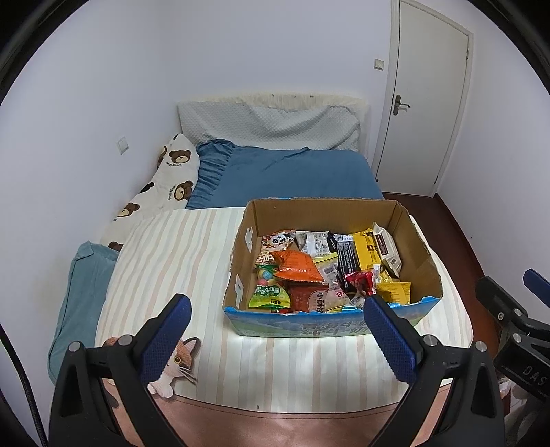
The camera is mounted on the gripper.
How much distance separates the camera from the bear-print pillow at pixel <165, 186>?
Roughly 109.1 cm

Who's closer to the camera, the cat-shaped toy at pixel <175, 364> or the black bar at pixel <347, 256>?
The cat-shaped toy

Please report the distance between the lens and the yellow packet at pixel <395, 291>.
Roughly 31.4 cm

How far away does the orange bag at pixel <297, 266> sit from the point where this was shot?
Roughly 32.3 cm

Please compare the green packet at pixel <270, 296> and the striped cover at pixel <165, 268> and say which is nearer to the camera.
The green packet

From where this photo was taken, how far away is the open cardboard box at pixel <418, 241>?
Roughly 33.3 cm

